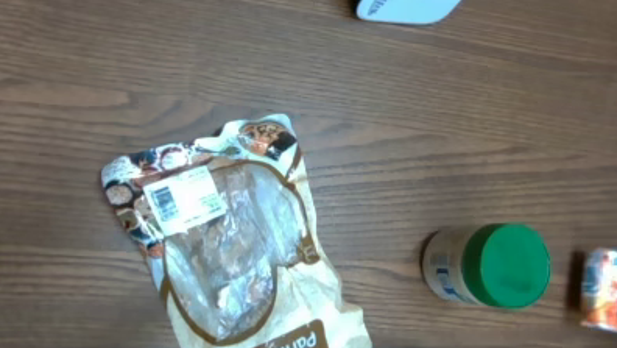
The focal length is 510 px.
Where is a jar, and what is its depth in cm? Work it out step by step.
Location: (486, 262)
Opposite edges: (423, 266), (549, 266)
Apparent span = 549 - 423 = 126 px
Real span ≈ 9.9 cm
Depth = focal length · real span / apparent span = 510 · 9.9 / 126 = 40.1 cm
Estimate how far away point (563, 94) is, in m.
0.51
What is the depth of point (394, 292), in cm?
44.6
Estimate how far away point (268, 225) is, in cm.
39.1
